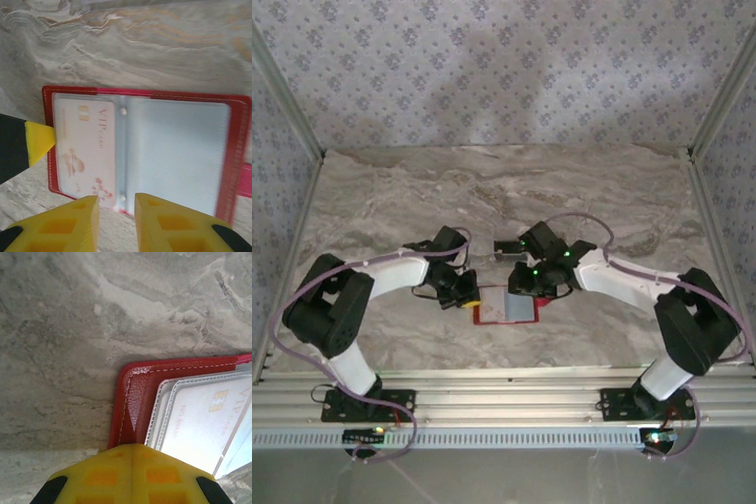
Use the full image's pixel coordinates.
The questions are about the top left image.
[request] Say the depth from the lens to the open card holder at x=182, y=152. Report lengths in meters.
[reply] Around 0.14 meters.
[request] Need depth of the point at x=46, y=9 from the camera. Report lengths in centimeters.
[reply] Around 16 centimeters.
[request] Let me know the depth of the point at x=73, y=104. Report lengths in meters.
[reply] Around 0.16 meters.
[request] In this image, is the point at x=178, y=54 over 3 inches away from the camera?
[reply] Yes.
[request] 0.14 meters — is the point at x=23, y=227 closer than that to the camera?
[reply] Yes.
